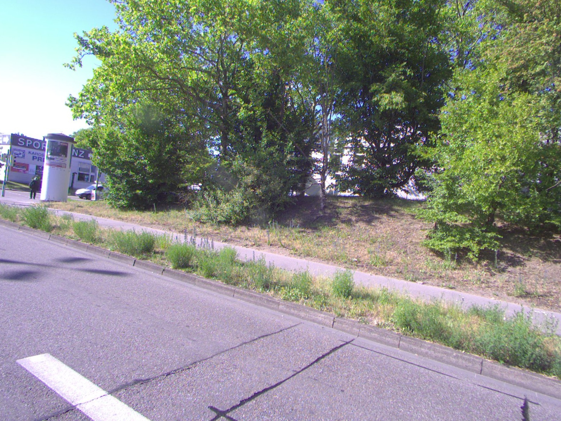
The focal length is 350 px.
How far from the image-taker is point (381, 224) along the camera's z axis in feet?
40.8

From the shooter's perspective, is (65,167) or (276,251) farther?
(65,167)

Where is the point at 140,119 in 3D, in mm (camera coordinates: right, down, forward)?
(-6547, -4108, 16785)

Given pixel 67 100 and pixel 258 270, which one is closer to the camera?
pixel 258 270

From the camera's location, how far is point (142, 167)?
1718 centimetres

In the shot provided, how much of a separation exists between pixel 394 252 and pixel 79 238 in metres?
9.11

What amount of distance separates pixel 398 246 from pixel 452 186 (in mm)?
2386

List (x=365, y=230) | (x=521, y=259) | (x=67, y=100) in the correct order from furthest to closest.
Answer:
(x=67, y=100)
(x=365, y=230)
(x=521, y=259)

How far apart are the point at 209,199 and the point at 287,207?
10.9 feet

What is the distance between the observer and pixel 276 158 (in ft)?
52.2

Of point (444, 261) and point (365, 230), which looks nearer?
point (444, 261)

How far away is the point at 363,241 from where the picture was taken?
11.4 meters

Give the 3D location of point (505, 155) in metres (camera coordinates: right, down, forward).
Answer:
(5.41, -1.27, 8.06)

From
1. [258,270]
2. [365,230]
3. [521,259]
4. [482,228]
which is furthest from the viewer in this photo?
[365,230]

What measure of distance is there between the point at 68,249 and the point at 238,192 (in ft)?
19.1

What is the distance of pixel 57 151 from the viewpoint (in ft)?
71.1

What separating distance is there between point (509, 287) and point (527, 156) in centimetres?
316

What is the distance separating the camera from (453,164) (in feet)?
30.4

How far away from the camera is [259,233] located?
13.0 metres

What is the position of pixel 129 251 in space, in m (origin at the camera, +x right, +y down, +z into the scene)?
(-3.54, 0.94, 8.33)

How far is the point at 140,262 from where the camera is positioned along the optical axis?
26.1ft

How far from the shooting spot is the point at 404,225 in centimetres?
1207

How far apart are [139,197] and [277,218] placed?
758 centimetres
